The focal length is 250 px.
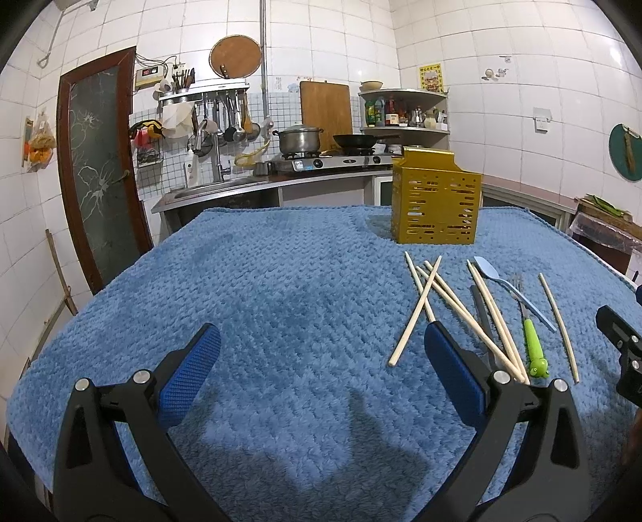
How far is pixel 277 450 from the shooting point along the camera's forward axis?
0.399 feet

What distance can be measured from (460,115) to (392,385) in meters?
2.103

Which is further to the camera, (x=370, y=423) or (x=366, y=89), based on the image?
(x=366, y=89)

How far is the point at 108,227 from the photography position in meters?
1.215

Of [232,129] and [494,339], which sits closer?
[494,339]

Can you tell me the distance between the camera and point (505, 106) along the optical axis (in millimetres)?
1144

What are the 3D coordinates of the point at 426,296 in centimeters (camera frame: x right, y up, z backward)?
(12.0, -4.6, -26.1)

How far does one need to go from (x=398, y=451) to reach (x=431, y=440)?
0.077 ft

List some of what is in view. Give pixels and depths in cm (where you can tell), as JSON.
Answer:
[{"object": "light blue spoon", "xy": [510, 287], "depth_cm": 25.3}, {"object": "door", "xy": [96, 161]}, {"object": "yellow slotted utensil holder", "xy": [435, 203], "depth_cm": 37.2}, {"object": "green frog handle", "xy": [533, 347]}, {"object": "blue textured cloth", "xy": [261, 281], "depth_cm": 31.6}]

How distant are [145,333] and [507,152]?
2.040m

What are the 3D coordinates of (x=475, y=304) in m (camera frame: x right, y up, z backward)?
(0.177, -0.055, -0.240)

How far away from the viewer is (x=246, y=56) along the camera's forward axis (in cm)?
122.5

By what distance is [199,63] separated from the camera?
111.8 centimetres

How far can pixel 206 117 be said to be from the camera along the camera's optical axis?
4.227ft

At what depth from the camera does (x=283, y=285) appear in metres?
0.305

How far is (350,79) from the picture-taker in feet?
5.471

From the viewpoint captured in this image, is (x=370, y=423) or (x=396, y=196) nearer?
(x=370, y=423)

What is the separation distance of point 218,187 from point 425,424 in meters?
1.343
